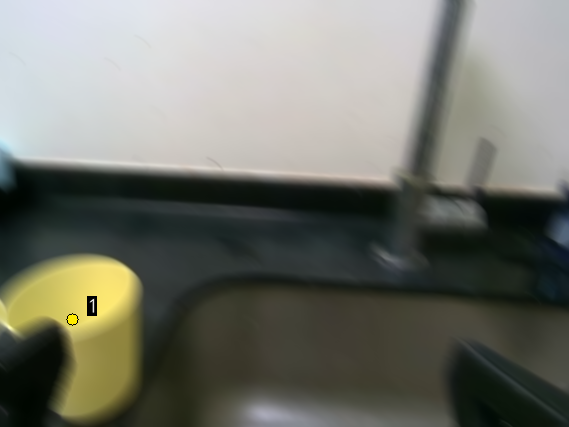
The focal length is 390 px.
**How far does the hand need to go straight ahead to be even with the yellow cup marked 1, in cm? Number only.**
13.3

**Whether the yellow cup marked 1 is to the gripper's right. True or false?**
false

